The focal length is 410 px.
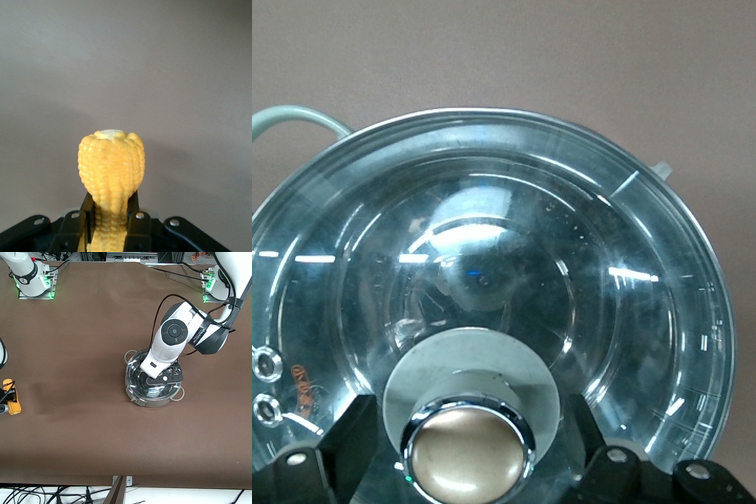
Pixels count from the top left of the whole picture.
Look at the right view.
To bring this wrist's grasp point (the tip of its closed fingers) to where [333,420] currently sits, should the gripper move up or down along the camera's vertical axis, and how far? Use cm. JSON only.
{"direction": "down", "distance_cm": 2.2}

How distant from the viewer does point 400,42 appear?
29.1cm

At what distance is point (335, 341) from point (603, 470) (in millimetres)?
146

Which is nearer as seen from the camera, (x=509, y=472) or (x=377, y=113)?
(x=509, y=472)

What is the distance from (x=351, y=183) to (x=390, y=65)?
156mm

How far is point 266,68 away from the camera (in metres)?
0.289

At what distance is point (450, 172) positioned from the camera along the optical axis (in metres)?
0.172

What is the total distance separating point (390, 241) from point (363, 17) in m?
0.212

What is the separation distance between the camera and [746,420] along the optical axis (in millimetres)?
350

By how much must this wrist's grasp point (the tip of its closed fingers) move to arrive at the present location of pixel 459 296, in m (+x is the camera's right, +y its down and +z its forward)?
(-0.006, -0.045, 0.015)

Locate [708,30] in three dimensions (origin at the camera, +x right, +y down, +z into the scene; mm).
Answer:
(149, -163, 300)

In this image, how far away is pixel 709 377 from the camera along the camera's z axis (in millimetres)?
188

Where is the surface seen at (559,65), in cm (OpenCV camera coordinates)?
(4.1, -13.6, 29.9)

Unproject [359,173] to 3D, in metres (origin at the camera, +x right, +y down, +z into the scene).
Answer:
(-0.063, -0.034, 0.176)

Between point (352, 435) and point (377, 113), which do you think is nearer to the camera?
point (352, 435)

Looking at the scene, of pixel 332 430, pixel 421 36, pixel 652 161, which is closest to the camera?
pixel 332 430

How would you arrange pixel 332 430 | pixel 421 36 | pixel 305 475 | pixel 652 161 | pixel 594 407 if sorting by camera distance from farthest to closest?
pixel 652 161 > pixel 421 36 > pixel 594 407 > pixel 332 430 > pixel 305 475

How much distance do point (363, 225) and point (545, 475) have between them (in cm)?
14.6

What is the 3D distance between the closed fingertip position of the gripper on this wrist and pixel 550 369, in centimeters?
5.5

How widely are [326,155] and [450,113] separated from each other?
56mm

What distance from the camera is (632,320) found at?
19.9cm

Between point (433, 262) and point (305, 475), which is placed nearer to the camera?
point (305, 475)

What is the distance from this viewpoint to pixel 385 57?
0.292 meters

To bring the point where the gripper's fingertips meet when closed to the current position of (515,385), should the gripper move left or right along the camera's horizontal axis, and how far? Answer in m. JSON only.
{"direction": "right", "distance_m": 0.018}

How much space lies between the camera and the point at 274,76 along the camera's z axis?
29.0 cm

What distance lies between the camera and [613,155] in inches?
6.73

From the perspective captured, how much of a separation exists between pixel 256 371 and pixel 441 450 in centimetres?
11.3
